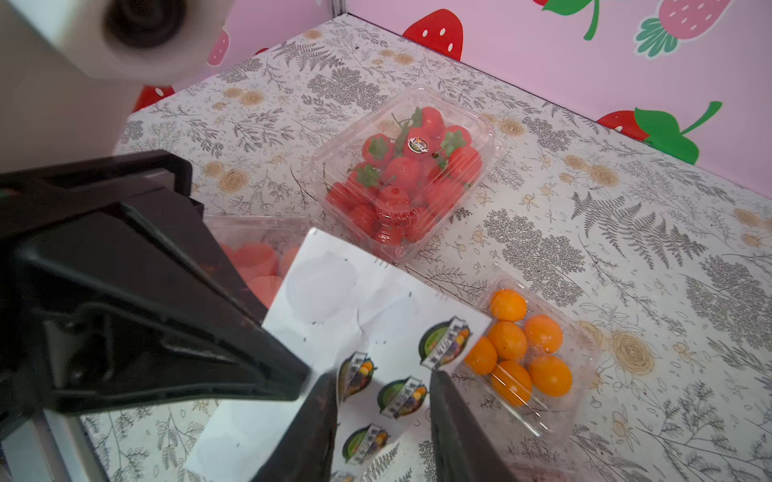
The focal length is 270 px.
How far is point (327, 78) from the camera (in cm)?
51.3
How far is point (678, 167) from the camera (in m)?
0.409
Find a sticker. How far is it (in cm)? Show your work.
Location: (443, 342)
Endpoints: (419, 354), (469, 331)
Size in the image = √((469 − 419)² + (354 − 331)²) = 55 px
Physical size ≈ 2.0 cm
Distance from the camera = focal length × physical size / size in the image = 270 × 2.0 / 55 = 9.8 cm
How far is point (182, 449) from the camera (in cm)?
22.2
